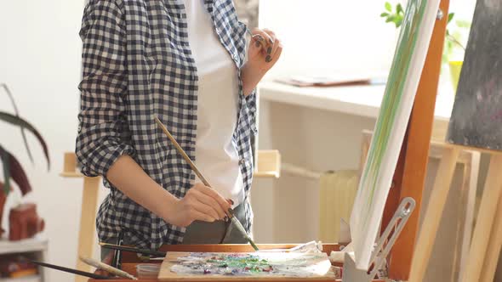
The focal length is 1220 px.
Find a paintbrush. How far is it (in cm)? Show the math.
Position in the image: (205, 181)
Opposite edges: (156, 116), (258, 249)
Apparent size = √((258 - 156)² + (249 - 116)²) = 168 px
Actual size ≈ 28.0 cm
Depth = focal length × actual size / apparent size = 1220 × 28.0 / 168 = 203.3 cm
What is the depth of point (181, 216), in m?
1.99
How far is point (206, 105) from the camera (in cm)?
219.5
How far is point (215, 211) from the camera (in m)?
1.95
